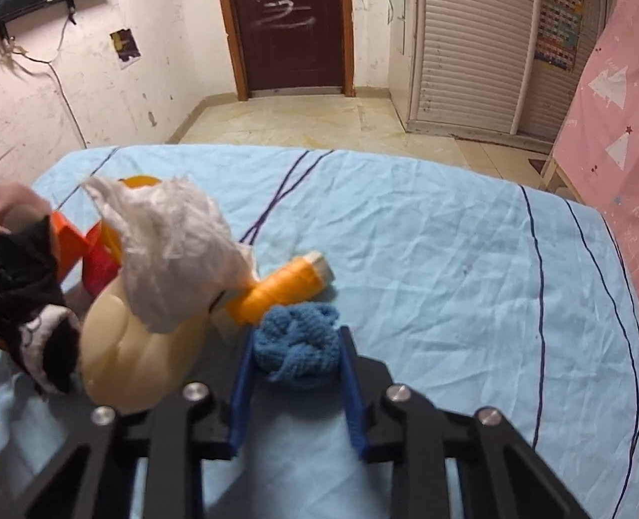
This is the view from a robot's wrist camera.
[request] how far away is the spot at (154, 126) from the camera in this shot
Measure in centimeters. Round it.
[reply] 150
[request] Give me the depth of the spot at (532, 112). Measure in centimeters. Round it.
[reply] 149
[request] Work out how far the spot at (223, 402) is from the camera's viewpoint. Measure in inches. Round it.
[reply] 3
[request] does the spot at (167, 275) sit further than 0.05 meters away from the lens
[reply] Yes.
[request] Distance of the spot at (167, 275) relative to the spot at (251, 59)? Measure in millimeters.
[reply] 2419
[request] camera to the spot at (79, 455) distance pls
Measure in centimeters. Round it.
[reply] 5
